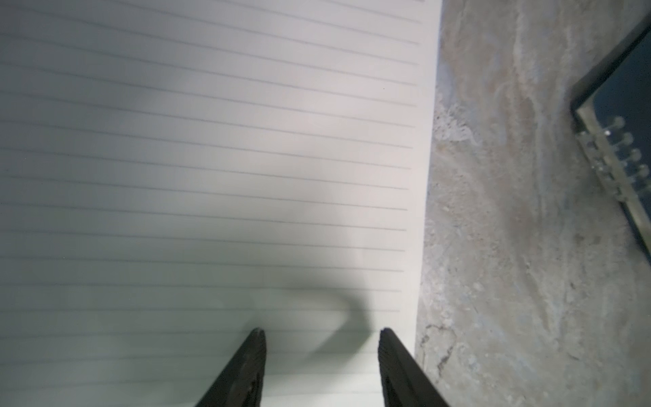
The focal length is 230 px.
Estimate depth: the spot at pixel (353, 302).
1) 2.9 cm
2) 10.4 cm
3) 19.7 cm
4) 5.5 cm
2

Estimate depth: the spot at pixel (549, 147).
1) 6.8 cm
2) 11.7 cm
2

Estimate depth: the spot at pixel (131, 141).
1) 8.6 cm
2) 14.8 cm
1

